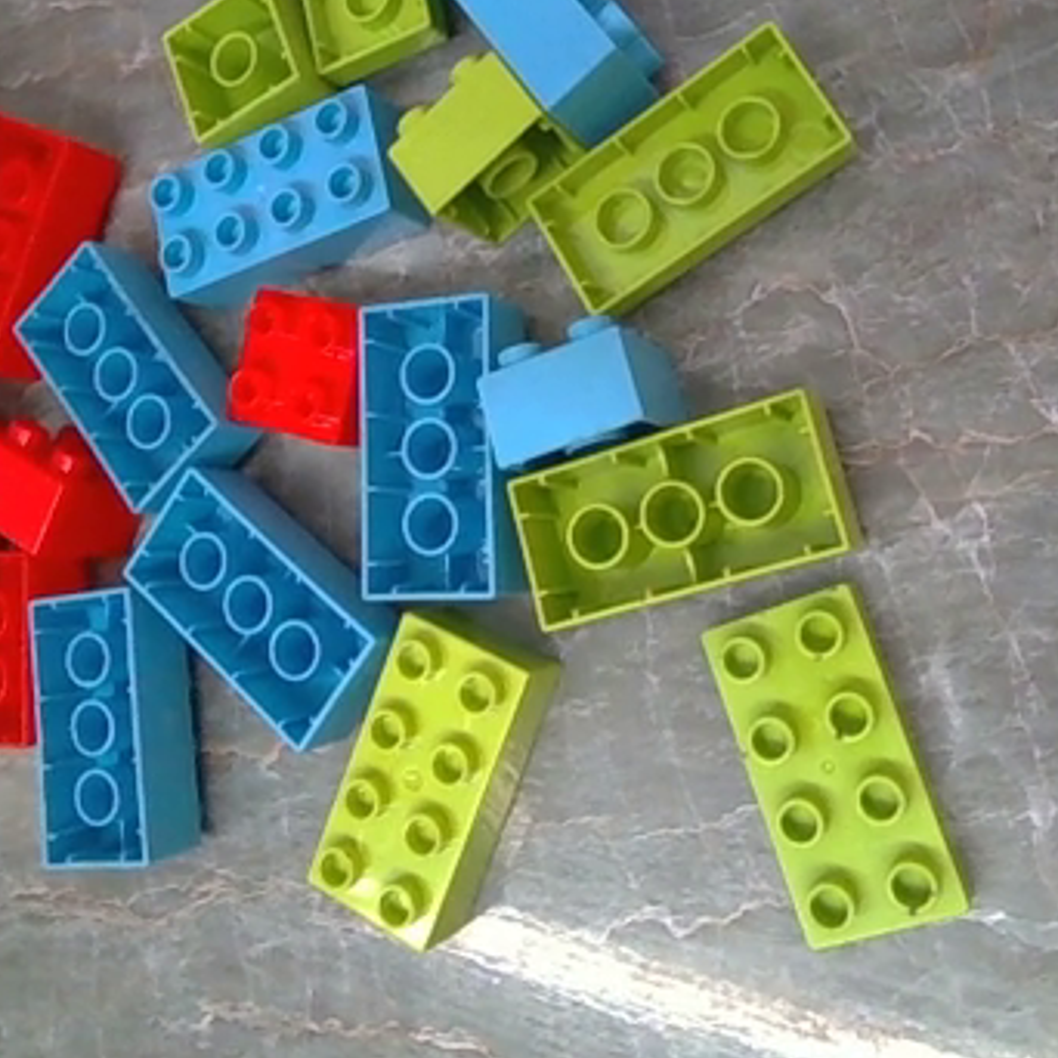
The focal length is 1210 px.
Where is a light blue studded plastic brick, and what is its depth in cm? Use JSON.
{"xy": [440, 542], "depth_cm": 26.1}
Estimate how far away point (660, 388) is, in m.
0.245
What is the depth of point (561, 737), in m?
0.263
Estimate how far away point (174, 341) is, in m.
0.293
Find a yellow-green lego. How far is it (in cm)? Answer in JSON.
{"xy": [799, 669], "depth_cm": 23.5}
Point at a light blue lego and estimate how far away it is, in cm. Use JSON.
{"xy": [255, 592], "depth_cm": 27.7}
